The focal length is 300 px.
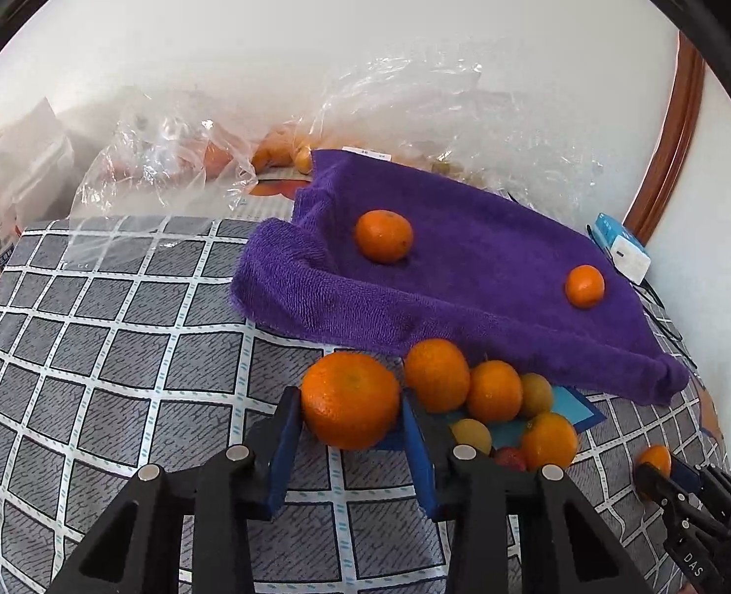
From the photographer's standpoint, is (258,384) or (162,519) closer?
(162,519)

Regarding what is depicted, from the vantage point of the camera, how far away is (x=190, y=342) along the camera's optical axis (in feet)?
0.442

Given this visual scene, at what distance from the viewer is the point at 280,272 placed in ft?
0.455

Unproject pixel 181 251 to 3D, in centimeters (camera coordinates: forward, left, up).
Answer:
(17.8, 12.4, 3.3)

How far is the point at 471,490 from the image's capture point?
0.195ft

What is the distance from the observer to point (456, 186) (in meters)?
0.298

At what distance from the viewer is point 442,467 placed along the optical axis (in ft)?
0.231

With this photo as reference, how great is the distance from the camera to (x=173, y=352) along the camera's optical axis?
0.128 m

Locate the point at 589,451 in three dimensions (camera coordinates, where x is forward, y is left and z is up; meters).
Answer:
(0.137, -0.147, -0.095)

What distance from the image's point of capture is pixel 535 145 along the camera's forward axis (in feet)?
1.094

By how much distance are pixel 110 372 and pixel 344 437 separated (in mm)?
122

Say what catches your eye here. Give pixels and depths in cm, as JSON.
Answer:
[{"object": "grey checked cloth", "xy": [108, 346], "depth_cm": 11.9}]

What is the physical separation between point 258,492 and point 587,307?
0.974 ft

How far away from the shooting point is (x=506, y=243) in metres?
0.291

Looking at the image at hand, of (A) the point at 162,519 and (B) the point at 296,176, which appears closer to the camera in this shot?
(A) the point at 162,519

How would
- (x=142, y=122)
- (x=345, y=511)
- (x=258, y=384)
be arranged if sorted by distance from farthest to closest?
1. (x=142, y=122)
2. (x=258, y=384)
3. (x=345, y=511)

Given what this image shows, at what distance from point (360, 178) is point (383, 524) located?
266mm

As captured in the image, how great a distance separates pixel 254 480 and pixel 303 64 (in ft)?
1.444
